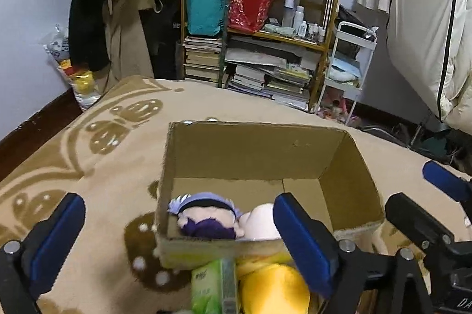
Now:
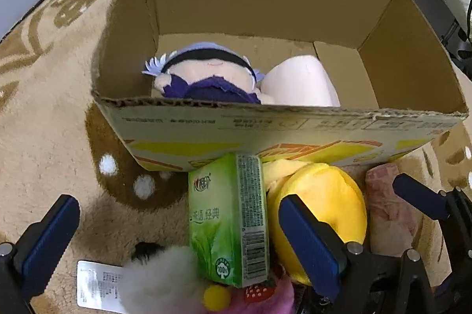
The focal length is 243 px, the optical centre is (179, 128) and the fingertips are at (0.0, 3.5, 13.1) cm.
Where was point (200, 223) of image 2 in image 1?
[198, 297]
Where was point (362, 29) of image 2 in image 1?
[320, 165]
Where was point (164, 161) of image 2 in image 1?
[179, 264]
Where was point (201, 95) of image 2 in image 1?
[203, 230]
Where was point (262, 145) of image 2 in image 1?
[236, 255]
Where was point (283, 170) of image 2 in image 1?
[249, 268]
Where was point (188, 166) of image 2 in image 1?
[192, 267]
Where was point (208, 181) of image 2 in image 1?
[204, 275]
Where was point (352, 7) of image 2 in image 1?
[310, 154]
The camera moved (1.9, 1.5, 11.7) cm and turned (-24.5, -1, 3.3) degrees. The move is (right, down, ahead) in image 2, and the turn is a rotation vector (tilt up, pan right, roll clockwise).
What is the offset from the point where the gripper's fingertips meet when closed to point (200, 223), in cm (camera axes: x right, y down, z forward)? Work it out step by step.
Match in image 1: (198, 297)
Lens distortion: too large to triangulate
Depth by eye ≈ 13.4 cm
Right of the camera ≈ 1.2 cm
Down from the camera ≈ 5.6 cm
Offset = (right, down, depth) - fingertips = (1.2, 5.6, 13.4) - (0.0, 3.5, 13.1) = (1.2, 2.1, 0.3) cm
Between the fingers? no
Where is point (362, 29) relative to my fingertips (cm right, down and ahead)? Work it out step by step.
Match in image 1: (320, 165)
Lens distortion: too large to triangulate
Depth by eye ≈ 19.2 cm
Right of the camera ≈ 20.0 cm
Down from the camera ≈ -10.8 cm
Offset = (right, down, depth) - fingertips = (20.0, -10.8, 19.2) - (0.0, 3.5, 13.1) = (20.0, -14.3, 6.1) cm
Between the fingers? no
